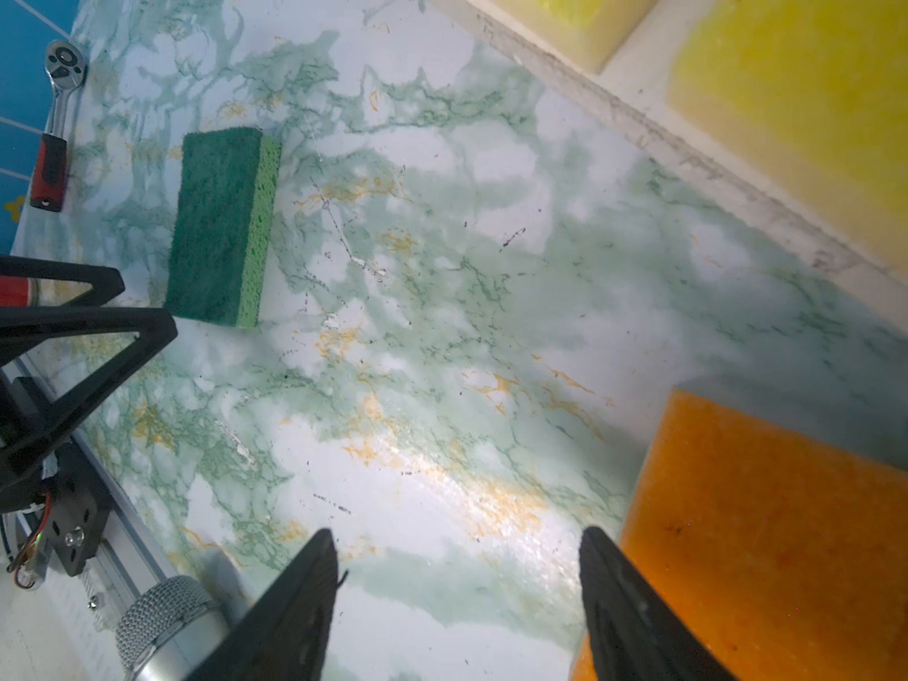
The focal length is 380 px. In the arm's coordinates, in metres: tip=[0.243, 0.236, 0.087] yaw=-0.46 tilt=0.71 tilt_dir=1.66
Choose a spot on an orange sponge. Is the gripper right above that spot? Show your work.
Orange sponge: at (766, 530)
Going straight down, the gripper lands at: (526, 475)
Gap right in the image ~ 0.077 m
Gap up in the image ~ -0.004 m
Image right, in the arm's axes = (cos(yaw), sin(yaw)) = (cos(-0.46), sin(-0.46)) = (0.896, -0.444)
Image up, in the arm's axes = (-sin(yaw), cos(yaw)) = (0.444, 0.896)
Move = gap right * image right + gap up * image up = 0.077 * (0.896, -0.444) + (-0.004) * (0.444, 0.896) = (0.067, -0.038) m
Goal = tip + move = (0.243, 0.236) + (0.067, -0.038) = (0.310, 0.198) m
Distance to move = sqrt(0.067**2 + (-0.038)**2) = 0.077 m
Lined up (within 0.02 m)? 0.077 >= 0.02, so no
